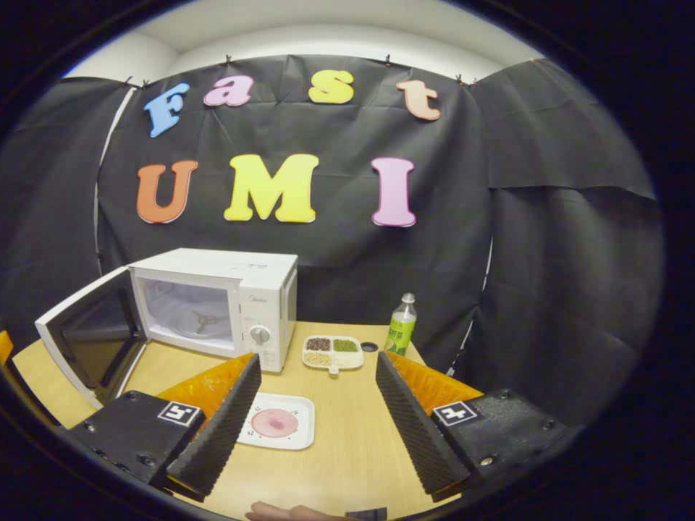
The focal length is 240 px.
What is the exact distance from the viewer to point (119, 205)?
670 mm

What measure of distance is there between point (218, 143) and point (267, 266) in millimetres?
663

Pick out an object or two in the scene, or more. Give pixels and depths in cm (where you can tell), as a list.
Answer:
- door [92, 336]
- white plate [298, 435]: 28.0 cm
- microwave [252, 289]: 41.1 cm
- green bottle [400, 334]: 54.1 cm

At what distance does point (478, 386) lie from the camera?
74.5cm

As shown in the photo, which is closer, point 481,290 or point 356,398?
point 356,398

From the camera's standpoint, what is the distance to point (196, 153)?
0.717 metres

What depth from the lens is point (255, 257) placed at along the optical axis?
2.242 ft

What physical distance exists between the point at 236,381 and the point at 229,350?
0.470 meters

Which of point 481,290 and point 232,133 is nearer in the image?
point 232,133

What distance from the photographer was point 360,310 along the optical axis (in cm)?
90.3

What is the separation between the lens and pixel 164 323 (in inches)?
19.31

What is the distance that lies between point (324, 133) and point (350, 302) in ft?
2.516

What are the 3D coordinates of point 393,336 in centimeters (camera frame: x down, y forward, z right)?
(21.4, 55.1, 12.1)

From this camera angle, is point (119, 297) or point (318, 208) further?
point (318, 208)

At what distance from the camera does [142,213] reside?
713 millimetres

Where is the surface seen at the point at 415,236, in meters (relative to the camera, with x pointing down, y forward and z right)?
(-0.103, 0.871, 0.268)

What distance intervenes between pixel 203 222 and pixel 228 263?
1.245 feet

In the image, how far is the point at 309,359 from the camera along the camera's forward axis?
0.533 metres
